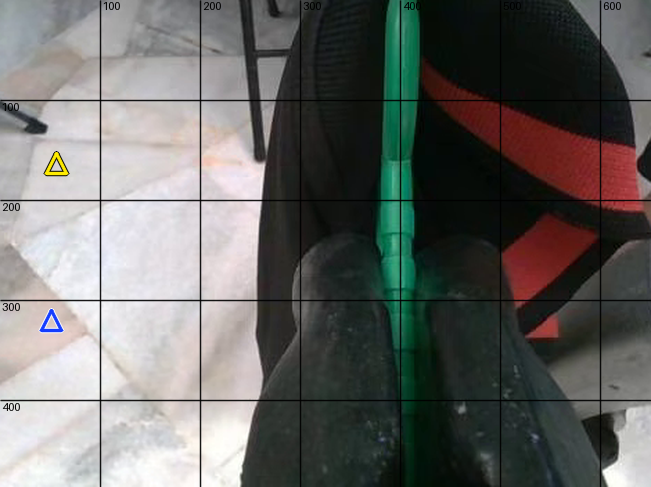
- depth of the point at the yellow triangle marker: 1.017 m
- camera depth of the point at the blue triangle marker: 0.852 m
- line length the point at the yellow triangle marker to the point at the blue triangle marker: 0.317 m
